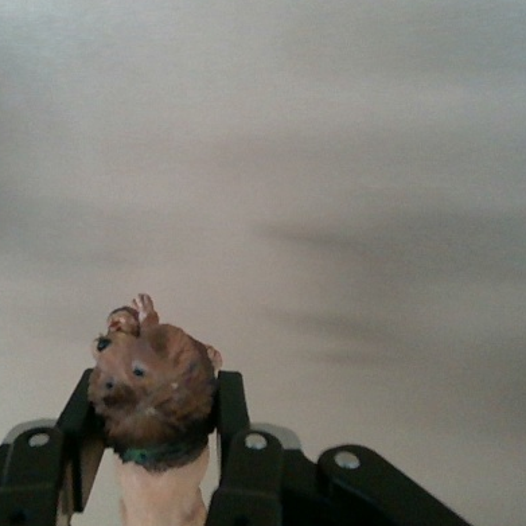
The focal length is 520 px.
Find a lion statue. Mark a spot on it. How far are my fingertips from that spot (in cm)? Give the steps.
Where the fingertips would meet: at (161, 420), depth ~ 16.4 cm
Lion statue: at (154, 381), depth ~ 12.5 cm
Forward = object depth - fingertip depth = 12.5 - 16.4 = -3.9 cm
Right of the fingertips ~ 0.1 cm
Down from the fingertips ~ -2.4 cm
Total distance = sqrt(forward**2 + right**2 + down**2) = sqrt((-3.9)**2 + 0.1**2 + (-2.4)**2) = 4.6 cm
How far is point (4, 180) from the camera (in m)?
0.304
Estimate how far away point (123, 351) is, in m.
0.128
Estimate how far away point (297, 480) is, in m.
0.111
